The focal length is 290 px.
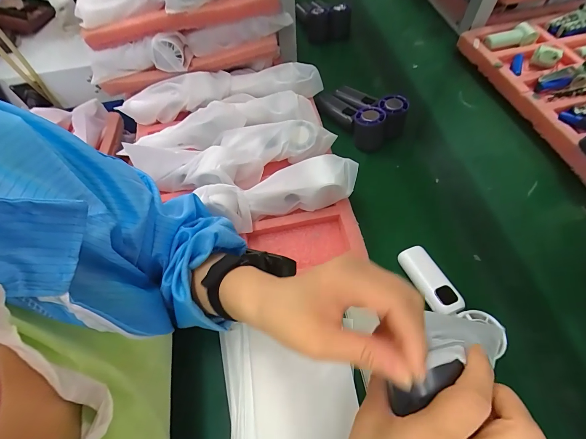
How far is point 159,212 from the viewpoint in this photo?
0.301m

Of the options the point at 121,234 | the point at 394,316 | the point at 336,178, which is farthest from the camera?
the point at 336,178

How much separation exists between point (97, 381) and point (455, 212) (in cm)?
69.4

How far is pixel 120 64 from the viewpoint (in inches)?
20.10

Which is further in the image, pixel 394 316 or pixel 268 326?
pixel 268 326

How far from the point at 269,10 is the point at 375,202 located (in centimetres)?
41.8

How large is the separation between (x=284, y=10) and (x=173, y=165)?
1.135 ft

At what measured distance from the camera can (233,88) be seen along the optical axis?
533 mm

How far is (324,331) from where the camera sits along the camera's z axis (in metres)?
0.191

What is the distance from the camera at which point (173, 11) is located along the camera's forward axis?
456mm

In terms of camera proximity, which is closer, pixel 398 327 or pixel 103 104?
pixel 398 327

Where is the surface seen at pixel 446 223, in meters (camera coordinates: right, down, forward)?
(0.359, 0.009, 0.685)

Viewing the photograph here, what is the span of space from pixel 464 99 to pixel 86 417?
770mm

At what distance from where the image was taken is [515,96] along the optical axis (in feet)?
1.848

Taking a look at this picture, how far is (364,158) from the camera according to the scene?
54.9cm

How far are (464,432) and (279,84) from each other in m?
0.524

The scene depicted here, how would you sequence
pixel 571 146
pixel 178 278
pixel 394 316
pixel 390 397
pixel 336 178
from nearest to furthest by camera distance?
pixel 394 316, pixel 390 397, pixel 178 278, pixel 336 178, pixel 571 146

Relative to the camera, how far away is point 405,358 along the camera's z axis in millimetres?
164

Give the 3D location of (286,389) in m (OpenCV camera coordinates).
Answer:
(-0.007, 0.206, 0.354)

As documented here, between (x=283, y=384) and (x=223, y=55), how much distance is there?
21.92 inches

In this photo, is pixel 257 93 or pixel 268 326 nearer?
pixel 268 326

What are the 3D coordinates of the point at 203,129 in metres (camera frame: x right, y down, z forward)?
(-0.143, -0.144, 0.467)

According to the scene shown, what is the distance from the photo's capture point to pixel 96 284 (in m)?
0.227
